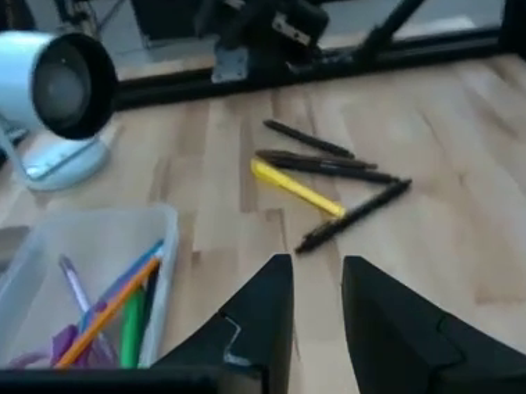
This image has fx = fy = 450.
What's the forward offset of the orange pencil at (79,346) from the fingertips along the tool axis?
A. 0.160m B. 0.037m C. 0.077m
A
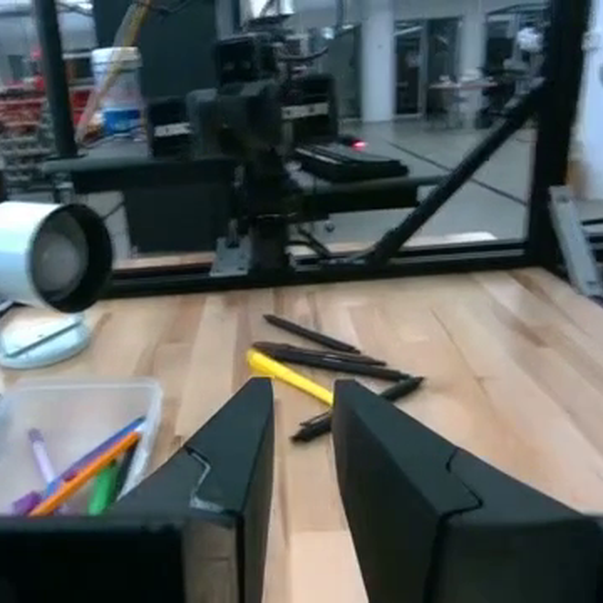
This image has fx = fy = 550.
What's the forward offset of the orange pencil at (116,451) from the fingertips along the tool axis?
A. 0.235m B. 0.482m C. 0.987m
A
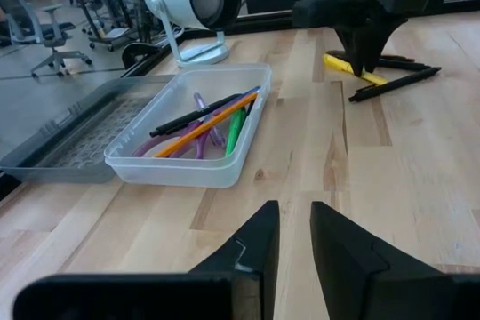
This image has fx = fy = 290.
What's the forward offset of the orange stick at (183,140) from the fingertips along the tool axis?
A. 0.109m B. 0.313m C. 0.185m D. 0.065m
C
